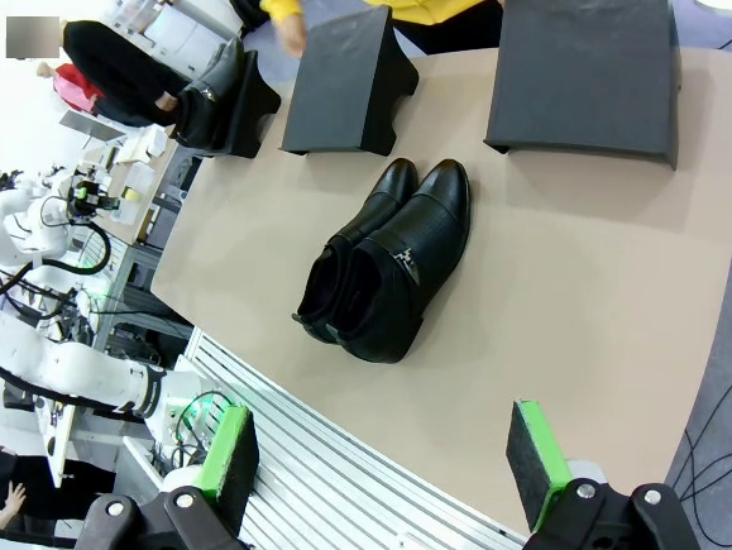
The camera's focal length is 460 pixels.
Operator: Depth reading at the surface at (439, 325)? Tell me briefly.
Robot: Roughly 539 millimeters from the viewpoint.
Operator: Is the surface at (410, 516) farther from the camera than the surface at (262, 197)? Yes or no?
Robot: No
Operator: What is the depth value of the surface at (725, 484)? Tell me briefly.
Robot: Close to 829 millimeters.
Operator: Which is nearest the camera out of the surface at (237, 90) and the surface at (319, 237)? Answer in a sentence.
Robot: The surface at (319, 237) is nearer the lens.
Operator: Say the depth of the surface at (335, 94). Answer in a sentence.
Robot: I'd estimate 704 millimeters.
